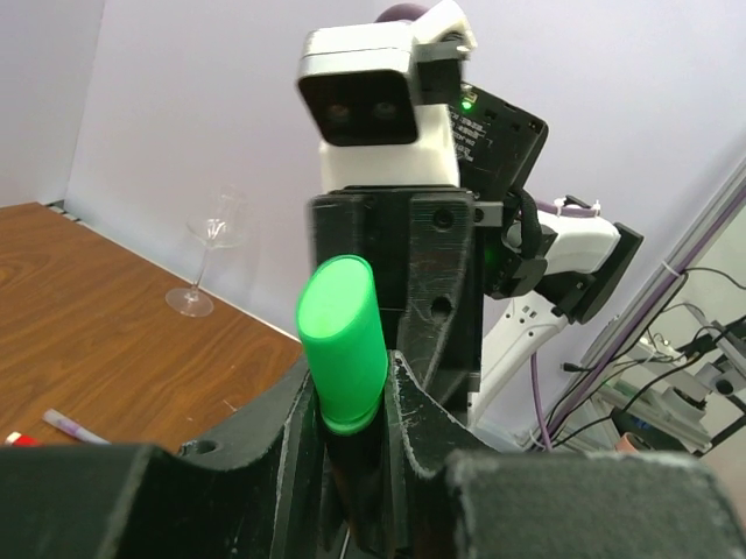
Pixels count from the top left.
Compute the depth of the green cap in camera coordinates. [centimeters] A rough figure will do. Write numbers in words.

Ten centimetres

